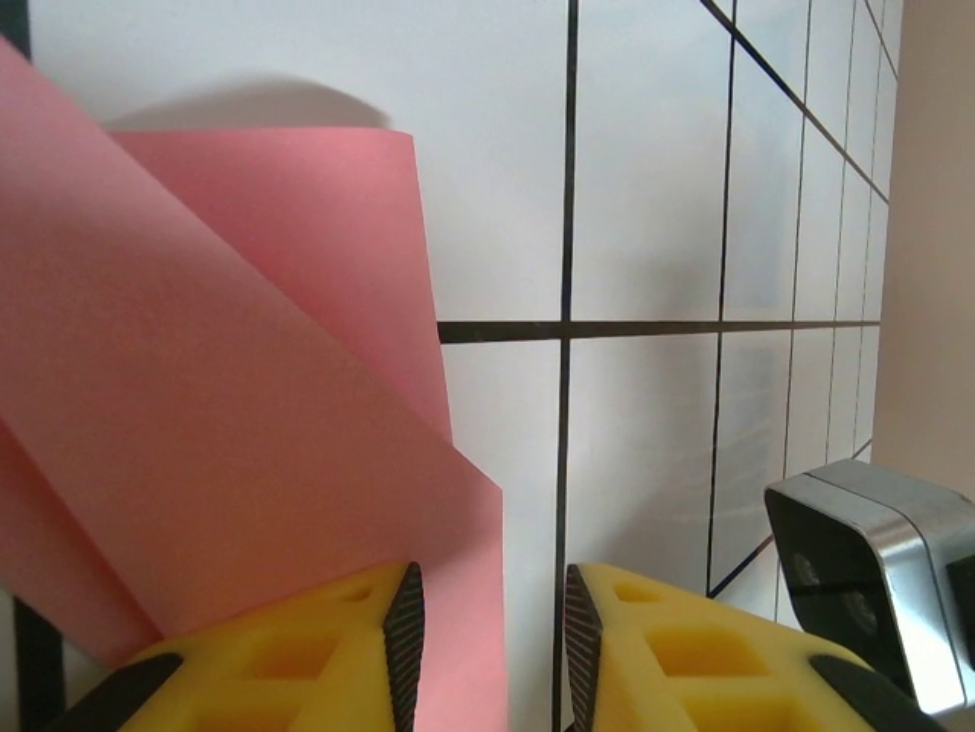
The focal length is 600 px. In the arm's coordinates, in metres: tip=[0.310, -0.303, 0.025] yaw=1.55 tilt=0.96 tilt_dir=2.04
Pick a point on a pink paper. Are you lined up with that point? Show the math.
Pink paper: at (235, 464)
Where the gripper would land, going straight down: (440, 570)
Offset right in the image: about -0.036 m
Offset up in the image: about 0.024 m
Image right, in the arm's axes = (cos(yaw), sin(yaw)) = (cos(1.55), sin(1.55)) = (0.021, 1.000)
Image up, in the arm's axes = (-sin(yaw), cos(yaw)) = (-1.000, 0.021)
Move = offset right * image right + offset up * image up = -0.036 * (0.021, 1.000) + 0.024 * (-1.000, 0.021) = (-0.025, -0.035) m
Goal = tip + move = (0.310, -0.303) + (-0.025, -0.035) = (0.285, -0.338) m
Distance to move = sqrt((-0.025)^2 + (-0.035)^2) = 0.043 m
Lined up (within 0.02 m)? 0.043 >= 0.02, so no
